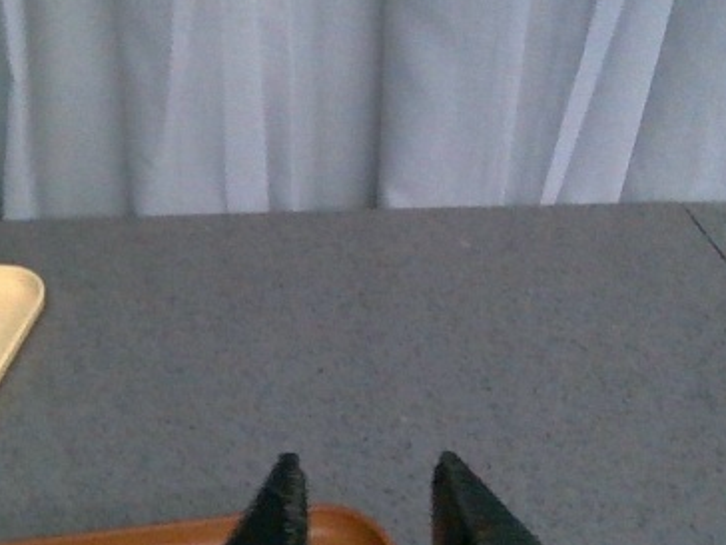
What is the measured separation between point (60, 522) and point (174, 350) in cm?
12.9

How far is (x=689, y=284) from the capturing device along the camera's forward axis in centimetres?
53.8

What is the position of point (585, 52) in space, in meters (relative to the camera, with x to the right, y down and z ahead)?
(0.143, -0.142, 0.528)

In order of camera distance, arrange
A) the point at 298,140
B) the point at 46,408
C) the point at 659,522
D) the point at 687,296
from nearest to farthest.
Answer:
the point at 659,522, the point at 46,408, the point at 687,296, the point at 298,140

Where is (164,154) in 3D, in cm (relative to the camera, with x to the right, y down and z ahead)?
(-14.0, -8.3, 55.2)

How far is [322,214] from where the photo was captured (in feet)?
1.953

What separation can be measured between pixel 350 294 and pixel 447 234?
0.102 metres

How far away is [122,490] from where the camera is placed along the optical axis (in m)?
0.376

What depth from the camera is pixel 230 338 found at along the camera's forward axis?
0.474m

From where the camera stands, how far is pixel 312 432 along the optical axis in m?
0.414

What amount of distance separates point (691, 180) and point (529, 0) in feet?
0.683

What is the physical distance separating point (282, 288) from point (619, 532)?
0.819 ft

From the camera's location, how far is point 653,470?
40.4 centimetres

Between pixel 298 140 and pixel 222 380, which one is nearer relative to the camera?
pixel 222 380

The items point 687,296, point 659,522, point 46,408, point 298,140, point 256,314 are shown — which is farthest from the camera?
point 298,140

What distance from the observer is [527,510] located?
1.246ft

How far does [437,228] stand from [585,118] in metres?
0.126

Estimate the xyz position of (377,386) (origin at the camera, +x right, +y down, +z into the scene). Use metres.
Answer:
(0.008, 0.064, 0.446)

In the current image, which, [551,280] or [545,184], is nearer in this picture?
[551,280]

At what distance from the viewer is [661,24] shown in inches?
20.57

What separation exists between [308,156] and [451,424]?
0.809 feet

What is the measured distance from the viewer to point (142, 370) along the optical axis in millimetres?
447

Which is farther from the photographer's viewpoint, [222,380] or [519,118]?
[519,118]
